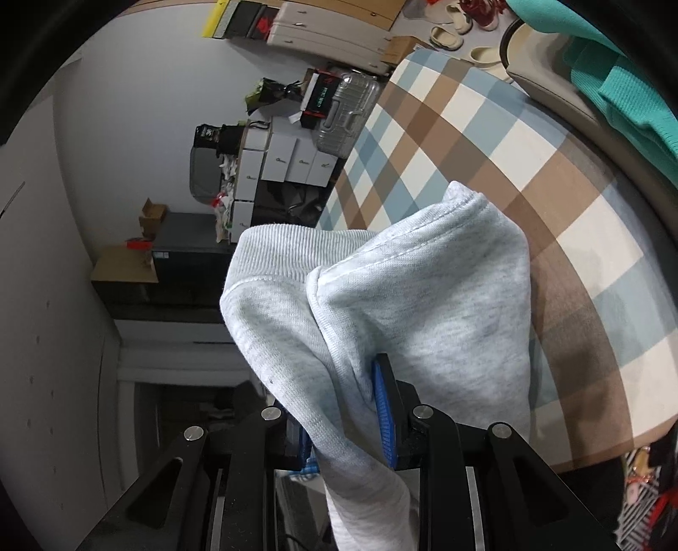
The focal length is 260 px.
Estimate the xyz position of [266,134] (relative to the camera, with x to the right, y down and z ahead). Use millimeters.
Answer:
(-452, -908, 1241)

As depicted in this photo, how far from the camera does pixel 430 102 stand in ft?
0.996

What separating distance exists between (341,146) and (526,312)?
126.1 centimetres

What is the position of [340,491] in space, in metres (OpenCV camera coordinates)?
(-0.002, 0.083, 0.089)

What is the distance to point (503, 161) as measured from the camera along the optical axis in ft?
0.709

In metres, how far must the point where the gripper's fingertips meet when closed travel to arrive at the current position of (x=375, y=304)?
0.035

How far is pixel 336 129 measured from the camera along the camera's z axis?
1074 mm

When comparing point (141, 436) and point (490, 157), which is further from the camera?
point (141, 436)

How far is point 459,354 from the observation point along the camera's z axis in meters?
0.142

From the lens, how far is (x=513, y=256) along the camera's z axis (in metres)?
0.154

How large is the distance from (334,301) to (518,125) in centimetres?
26.8

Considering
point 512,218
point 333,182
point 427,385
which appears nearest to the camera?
point 427,385

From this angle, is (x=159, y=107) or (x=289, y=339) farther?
(x=159, y=107)

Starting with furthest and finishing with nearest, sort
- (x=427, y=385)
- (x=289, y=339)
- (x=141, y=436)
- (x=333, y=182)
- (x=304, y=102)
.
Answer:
(x=141, y=436)
(x=333, y=182)
(x=304, y=102)
(x=427, y=385)
(x=289, y=339)

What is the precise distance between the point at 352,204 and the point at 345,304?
0.468 metres

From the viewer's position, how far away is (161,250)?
5.425 feet

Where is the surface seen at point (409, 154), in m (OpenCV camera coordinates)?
(0.098, -0.219, 0.357)

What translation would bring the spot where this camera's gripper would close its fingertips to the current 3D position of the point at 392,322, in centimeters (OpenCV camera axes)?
(2.2, -2.3, 0.1)

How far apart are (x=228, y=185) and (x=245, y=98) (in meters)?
0.612

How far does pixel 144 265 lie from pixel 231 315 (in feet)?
8.891

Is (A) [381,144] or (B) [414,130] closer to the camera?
(B) [414,130]

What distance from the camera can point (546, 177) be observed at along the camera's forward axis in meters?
0.172

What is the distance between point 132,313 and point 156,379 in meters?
0.867

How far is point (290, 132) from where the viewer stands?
4.109 ft

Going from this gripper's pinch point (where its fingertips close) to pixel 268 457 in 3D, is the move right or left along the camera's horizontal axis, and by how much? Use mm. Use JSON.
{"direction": "left", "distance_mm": 24}

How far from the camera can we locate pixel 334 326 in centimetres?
11.1

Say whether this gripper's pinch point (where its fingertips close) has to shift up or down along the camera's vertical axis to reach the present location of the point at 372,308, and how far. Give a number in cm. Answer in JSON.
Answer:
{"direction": "up", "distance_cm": 3.0}
